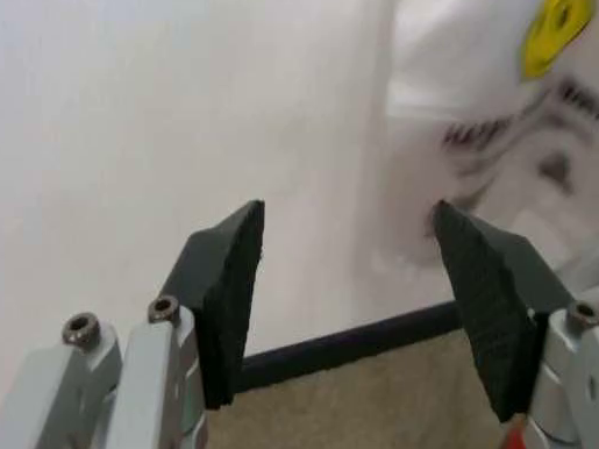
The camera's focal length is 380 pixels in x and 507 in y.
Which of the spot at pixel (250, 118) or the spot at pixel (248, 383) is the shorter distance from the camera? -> spot at pixel (250, 118)
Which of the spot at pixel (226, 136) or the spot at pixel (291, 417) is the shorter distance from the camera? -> spot at pixel (226, 136)
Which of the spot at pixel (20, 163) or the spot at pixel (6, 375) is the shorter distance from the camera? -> spot at pixel (20, 163)
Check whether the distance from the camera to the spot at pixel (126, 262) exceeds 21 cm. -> yes
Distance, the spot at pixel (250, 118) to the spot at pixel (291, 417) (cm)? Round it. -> 30
